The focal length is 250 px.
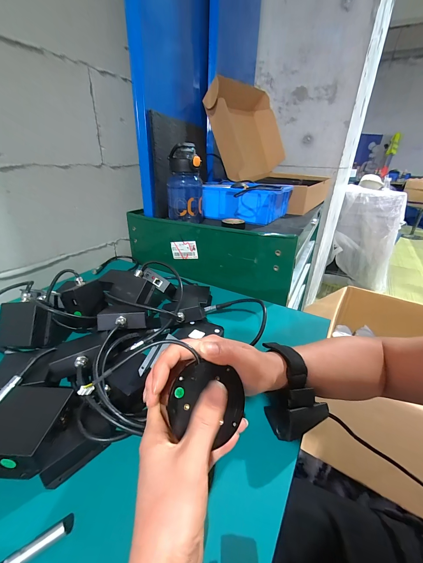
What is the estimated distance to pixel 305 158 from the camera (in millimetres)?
1126

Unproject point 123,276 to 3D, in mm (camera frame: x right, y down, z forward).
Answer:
(-169, -10, 469)

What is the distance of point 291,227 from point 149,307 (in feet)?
1.353

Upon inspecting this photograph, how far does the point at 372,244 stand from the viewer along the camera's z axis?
188.8 cm

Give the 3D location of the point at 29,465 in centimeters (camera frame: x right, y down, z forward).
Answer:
(-16.6, 16.7, 22.3)

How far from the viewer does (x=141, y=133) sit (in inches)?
21.93

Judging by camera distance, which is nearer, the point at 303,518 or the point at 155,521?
the point at 155,521

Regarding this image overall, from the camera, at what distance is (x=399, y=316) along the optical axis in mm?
946

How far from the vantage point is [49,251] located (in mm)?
569

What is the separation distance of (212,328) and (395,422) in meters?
0.434

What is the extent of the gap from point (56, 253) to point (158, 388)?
51.5cm

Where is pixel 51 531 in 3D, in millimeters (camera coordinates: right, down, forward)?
(-131, 204, 200)

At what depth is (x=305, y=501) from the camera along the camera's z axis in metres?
0.396

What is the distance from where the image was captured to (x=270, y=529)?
8.33 inches

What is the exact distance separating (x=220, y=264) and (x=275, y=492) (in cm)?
48.7

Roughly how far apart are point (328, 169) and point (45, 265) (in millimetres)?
1164

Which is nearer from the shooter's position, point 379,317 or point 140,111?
point 140,111

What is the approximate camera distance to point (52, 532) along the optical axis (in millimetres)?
199

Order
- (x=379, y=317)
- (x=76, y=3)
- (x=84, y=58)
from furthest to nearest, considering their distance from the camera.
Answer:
(x=379, y=317)
(x=84, y=58)
(x=76, y=3)

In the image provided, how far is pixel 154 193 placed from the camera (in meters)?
0.633

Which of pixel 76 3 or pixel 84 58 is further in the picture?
pixel 84 58

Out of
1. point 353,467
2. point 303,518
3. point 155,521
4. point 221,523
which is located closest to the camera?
point 155,521

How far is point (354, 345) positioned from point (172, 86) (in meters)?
0.932
